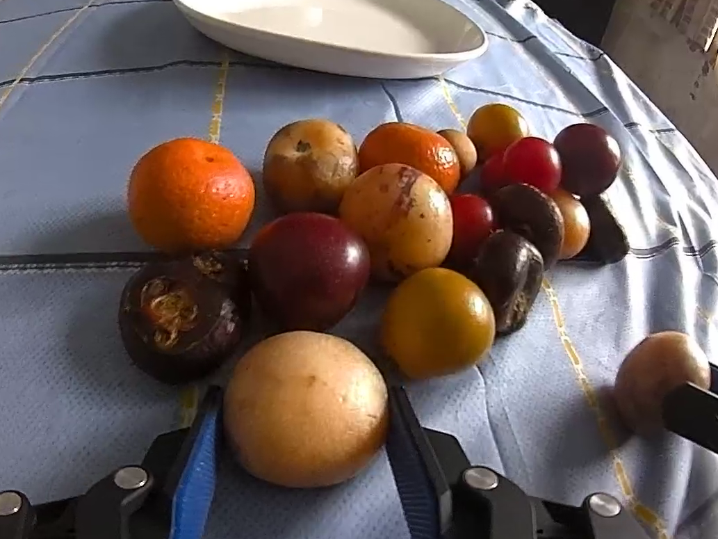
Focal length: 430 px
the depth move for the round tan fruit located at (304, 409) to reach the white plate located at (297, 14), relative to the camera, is farther
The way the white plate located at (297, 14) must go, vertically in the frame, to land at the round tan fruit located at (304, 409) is down.
